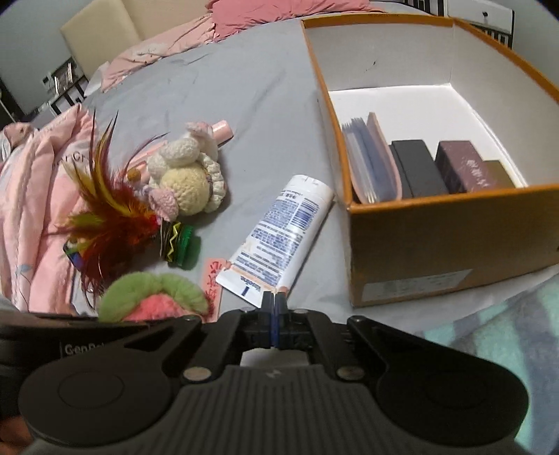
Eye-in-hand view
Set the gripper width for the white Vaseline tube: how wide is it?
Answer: 4.3 cm
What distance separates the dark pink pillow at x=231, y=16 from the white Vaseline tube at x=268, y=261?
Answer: 99.2 cm
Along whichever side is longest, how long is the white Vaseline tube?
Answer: 10.9 cm
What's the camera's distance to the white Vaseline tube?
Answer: 18.2 cm
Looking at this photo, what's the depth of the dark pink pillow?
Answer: 69.2 cm
